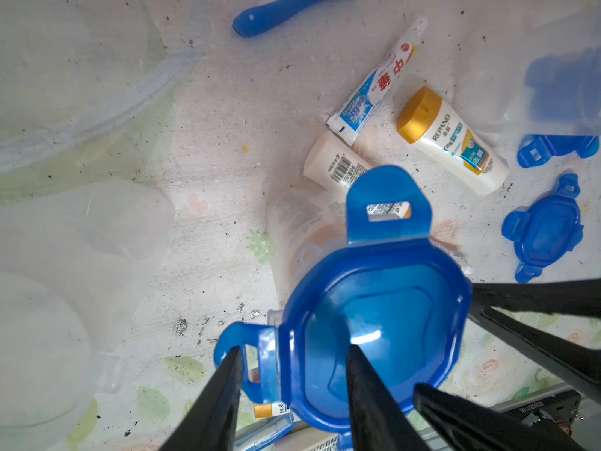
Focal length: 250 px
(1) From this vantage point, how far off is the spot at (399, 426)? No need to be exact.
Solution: around 6 cm
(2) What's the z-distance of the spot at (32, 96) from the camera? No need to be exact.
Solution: around 17 cm
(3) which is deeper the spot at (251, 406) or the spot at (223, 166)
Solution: the spot at (251, 406)
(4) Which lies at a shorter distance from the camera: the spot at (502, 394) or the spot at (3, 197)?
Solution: the spot at (3, 197)
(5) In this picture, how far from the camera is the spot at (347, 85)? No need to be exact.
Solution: around 21 cm
